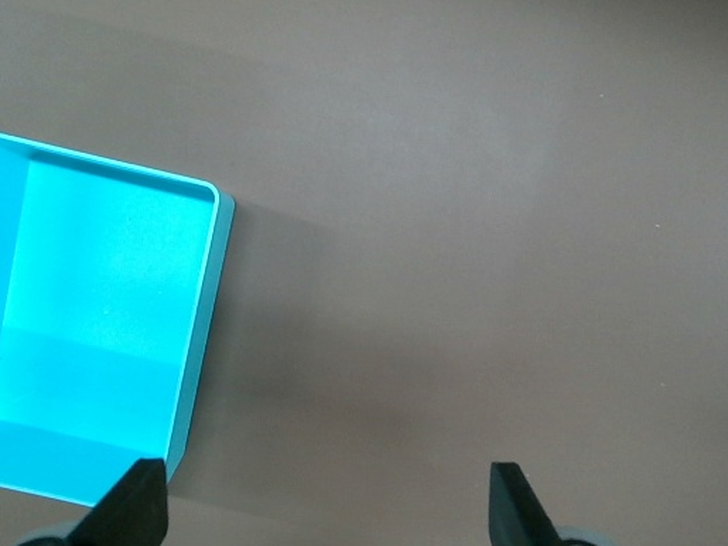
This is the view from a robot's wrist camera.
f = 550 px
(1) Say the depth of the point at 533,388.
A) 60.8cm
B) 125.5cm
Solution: A) 60.8cm
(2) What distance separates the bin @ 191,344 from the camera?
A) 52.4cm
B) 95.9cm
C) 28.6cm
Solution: A) 52.4cm
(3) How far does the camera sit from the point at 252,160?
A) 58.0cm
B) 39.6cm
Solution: A) 58.0cm
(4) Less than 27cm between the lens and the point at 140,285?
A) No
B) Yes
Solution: A) No
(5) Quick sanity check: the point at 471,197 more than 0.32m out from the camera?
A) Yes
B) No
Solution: A) Yes
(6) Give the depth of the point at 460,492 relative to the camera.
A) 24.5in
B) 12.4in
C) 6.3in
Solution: A) 24.5in
